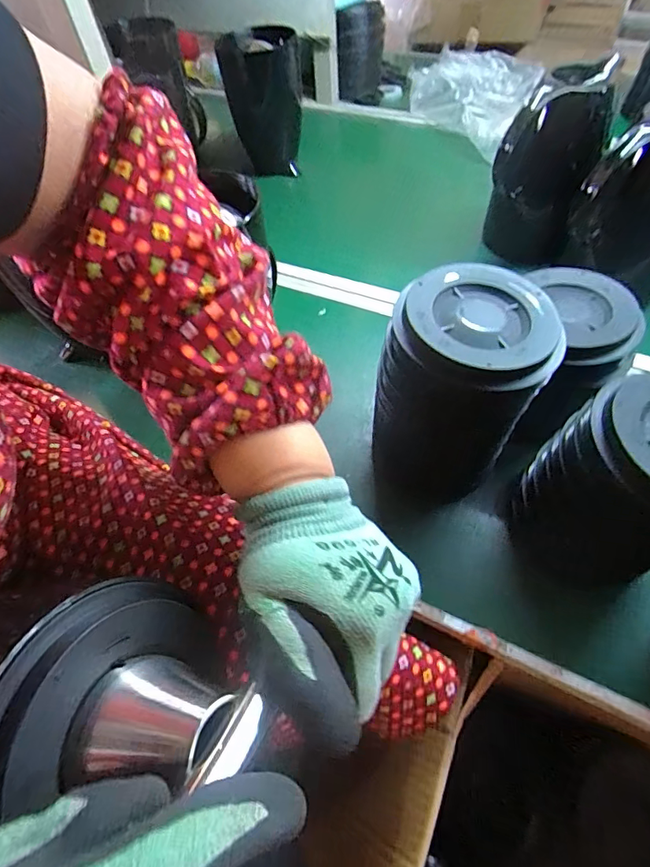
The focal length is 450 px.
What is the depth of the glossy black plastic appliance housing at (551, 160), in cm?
58.9
